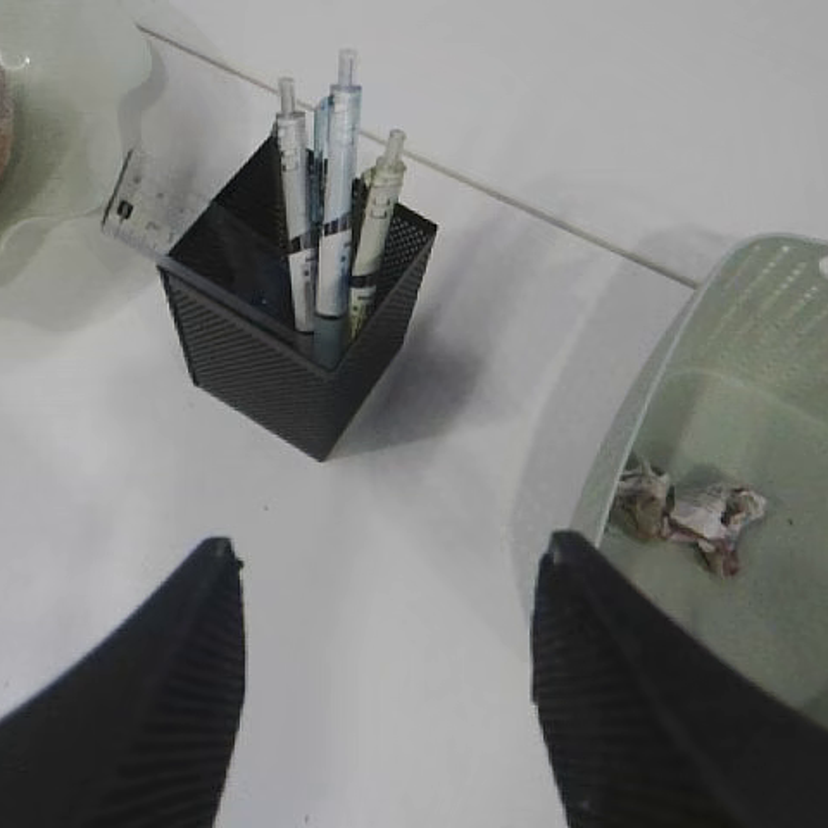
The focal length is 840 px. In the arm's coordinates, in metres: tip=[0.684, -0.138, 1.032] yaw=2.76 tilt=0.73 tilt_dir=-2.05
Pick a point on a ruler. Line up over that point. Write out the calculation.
Ruler: at (145, 197)
Going straight down, the gripper lands at: (323, 612)
Offset right in the picture: about -0.062 m
Offset up in the picture: about 0.126 m
Picture right, in the arm's axes = (cos(yaw), sin(yaw)) = (cos(2.76), sin(2.76)) = (-0.928, 0.372)
Picture up, in the arm's axes = (-sin(yaw), cos(yaw)) = (-0.372, -0.928)
Move = offset right * picture right + offset up * picture up = -0.062 * (-0.928, 0.372) + 0.126 * (-0.372, -0.928) = (0.011, -0.140) m
Target = tip + move = (0.684, -0.138) + (0.011, -0.140) = (0.695, -0.278) m
Distance to move = sqrt(0.011^2 + (-0.140)^2) = 0.140 m
Lined up to begin with (within 0.02 m)? 0.140 >= 0.02, so no
